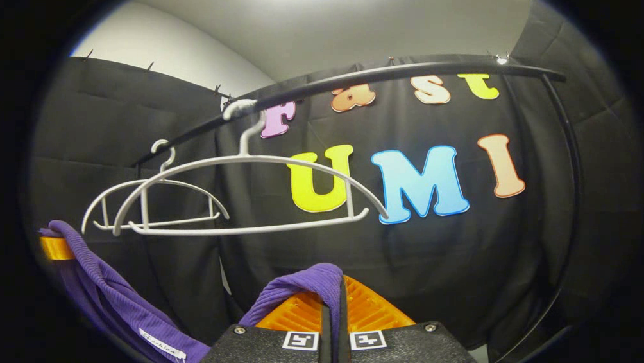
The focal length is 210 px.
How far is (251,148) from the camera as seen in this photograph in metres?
1.079

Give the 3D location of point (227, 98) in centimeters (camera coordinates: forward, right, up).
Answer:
(129.8, -70.9, 69.1)

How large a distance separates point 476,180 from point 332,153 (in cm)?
61.2

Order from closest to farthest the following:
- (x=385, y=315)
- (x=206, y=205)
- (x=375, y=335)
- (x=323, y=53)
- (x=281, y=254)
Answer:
(x=375, y=335) < (x=385, y=315) < (x=281, y=254) < (x=206, y=205) < (x=323, y=53)

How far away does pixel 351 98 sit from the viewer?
940mm

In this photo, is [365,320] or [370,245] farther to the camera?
[370,245]

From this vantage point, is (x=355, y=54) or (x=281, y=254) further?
(x=355, y=54)

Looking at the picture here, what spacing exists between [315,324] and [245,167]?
104.8 cm

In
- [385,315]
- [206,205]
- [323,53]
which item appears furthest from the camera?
[323,53]

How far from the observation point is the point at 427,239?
61.6cm

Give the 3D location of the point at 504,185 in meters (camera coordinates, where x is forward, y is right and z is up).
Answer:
(0.555, 0.693, -0.018)

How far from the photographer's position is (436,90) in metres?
0.778

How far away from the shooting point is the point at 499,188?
561 mm

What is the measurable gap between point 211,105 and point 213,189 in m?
0.680

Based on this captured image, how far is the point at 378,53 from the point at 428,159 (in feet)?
7.685

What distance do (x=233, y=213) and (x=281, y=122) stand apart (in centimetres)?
59.1

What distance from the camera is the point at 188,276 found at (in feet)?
2.414

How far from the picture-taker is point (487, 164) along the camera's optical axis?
1.989 feet

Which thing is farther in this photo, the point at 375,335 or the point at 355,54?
the point at 355,54

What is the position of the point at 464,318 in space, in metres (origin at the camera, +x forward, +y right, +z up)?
(0.485, 0.557, -0.623)

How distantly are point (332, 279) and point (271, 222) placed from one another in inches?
31.33

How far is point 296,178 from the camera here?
91.0cm

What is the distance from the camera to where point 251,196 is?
967mm
